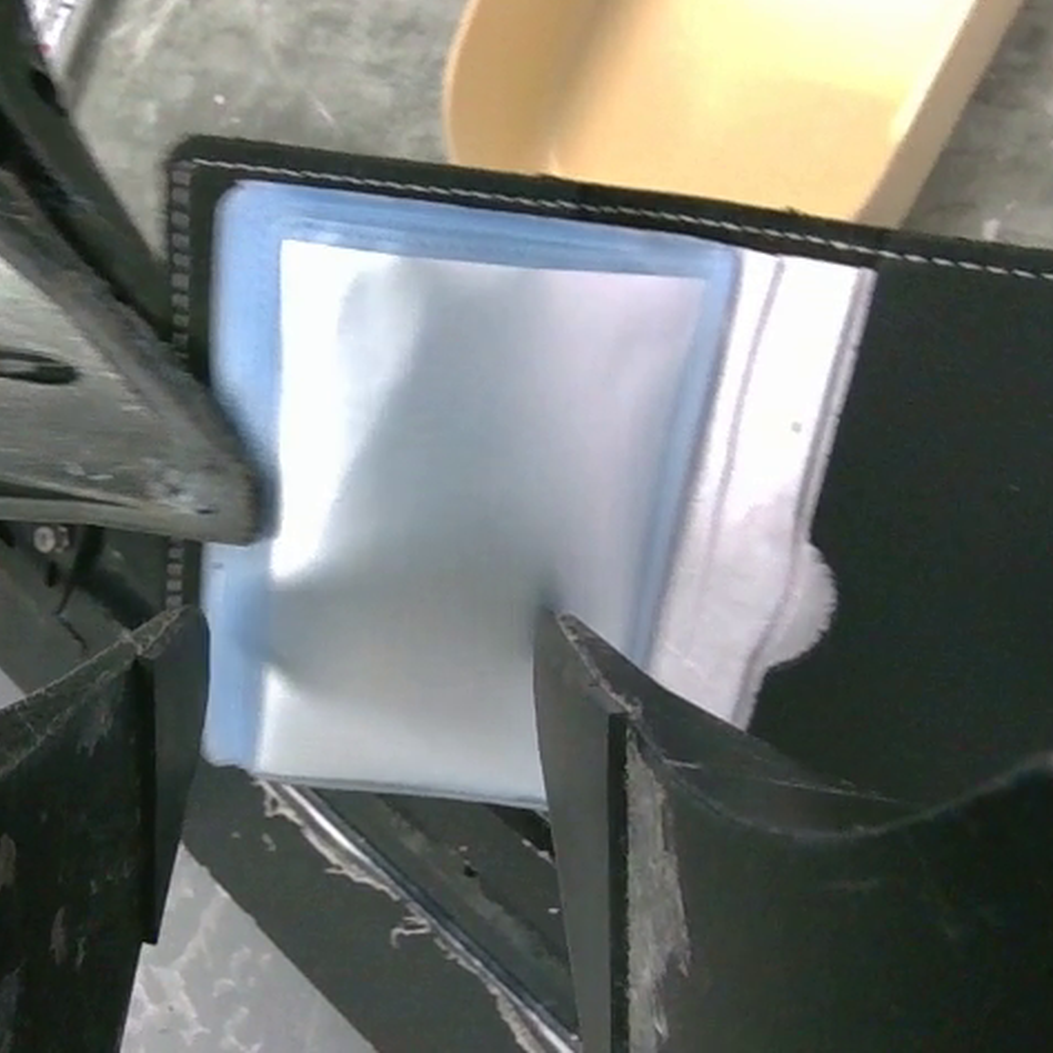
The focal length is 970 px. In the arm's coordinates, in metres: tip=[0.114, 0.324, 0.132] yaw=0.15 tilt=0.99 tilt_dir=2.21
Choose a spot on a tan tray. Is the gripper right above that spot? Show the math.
Tan tray: pixel (758, 96)
Where the gripper would land: (369, 636)
Gap right in the picture ≈ 0.024 m
Gap up in the picture ≈ 0.113 m
Picture right, in the arm's axes = (cos(yaw), sin(yaw)) = (cos(0.15), sin(0.15)) = (0.989, 0.149)
Picture up, in the arm's axes = (-sin(yaw), cos(yaw)) = (-0.149, 0.989)
Move = gap right × picture right + gap up × picture up = 0.024 × (0.989, 0.149) + 0.113 × (-0.149, 0.989) = (0.007, 0.115) m
Target = tip + move = (0.114, 0.324) + (0.007, 0.115) = (0.121, 0.439) m
Distance to move = √(0.007² + 0.115²) = 0.115 m
Lined up (within 0.02 m)? 0.115 ≥ 0.02, so no
